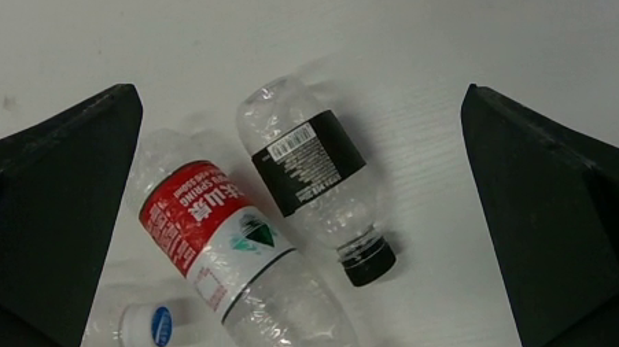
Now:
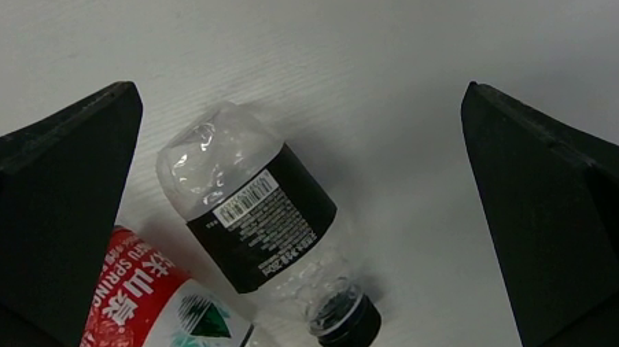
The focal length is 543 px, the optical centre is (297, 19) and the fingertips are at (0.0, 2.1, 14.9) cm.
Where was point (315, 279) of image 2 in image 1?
[342, 217]
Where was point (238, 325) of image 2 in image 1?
[281, 243]
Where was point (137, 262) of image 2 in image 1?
[217, 184]
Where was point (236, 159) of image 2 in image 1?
[288, 113]
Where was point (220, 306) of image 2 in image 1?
[271, 228]
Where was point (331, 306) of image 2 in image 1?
[356, 243]
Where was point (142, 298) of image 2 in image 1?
[215, 207]
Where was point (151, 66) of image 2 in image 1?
[247, 53]
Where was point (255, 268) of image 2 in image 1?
[294, 195]
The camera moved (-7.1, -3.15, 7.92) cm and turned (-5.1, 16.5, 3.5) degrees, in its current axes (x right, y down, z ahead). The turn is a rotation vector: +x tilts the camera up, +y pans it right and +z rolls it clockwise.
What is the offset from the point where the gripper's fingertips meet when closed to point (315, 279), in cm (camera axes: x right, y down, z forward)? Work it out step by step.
In image 1: (342, 217)
Lens distortion: small
Corrected for the turn = (342, 217) rotated by (5.1, -16.5, -3.5) degrees = (195, 168)
Parallax in x = 195 − 315 = -120 px
Pixels from centre = 195 − 297 = -102 px
Depth = (focal length × move right − pixels from centre × move ahead) ÷ parallax = (543 × (-7.1) − (-102) × 7.92) ÷ (-120) = (-3855.3 − (-807.84)) ÷ (-120) = -3047.46 ÷ (-120) = 25.4 cm
Right of the camera = (x − centre x) × depth ÷ focal length = (315 − 297) × 25.4 ÷ 543 = 0.8 cm
Down from the camera = (y − centre y) × depth ÷ focal length = (279 − 19) × 25.4 ÷ 543 = 12.2 cm
Offset = (right, down, depth) − fingertips = (0.8, 12.2, 25.4) − (0.0, 2.1, 14.9) = (0.8, 10.1, 10.5) cm
If I closed now, would that point be between the fingertips? no
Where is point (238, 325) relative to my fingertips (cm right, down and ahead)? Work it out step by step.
In image 1: (281, 243)
Lens distortion: small
Corrected for the turn = (281, 243) rotated by (5.1, -16.5, -3.5) degrees = (135, 203)
Parallax in y = 203 − 325 = -122 px
Pixels from centre = 203 − 19 = 184 px
Depth = (focal length × move down − pixels from centre × move ahead) ÷ parallax = (543 × (-3.15) − 184 × 7.92) ÷ (-122) = (-1710.45 − 1457.28) ÷ (-122) = -3167.73 ÷ (-122) = 26.0 cm
Right of the camera ≈ -2.9 cm
Down from the camera ≈ 14.8 cm
Offset = (right, down, depth) − fingertips = (-2.9, 14.8, 26.0) − (0.0, 2.1, 14.9) = (-2.9, 12.7, 11.1) cm
If I closed now, would that point be between the fingertips? no
